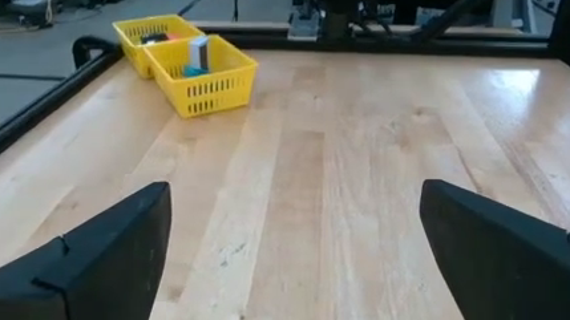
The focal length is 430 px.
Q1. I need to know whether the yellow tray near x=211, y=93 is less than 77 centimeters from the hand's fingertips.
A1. yes

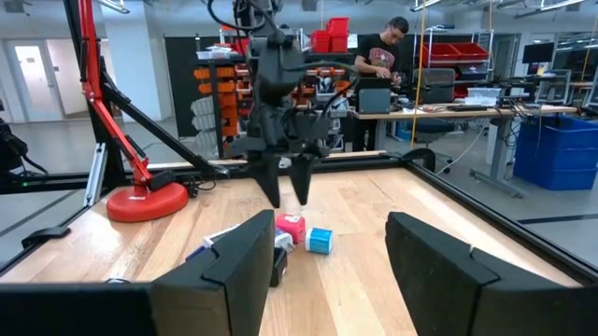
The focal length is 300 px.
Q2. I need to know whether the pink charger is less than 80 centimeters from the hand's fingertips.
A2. yes

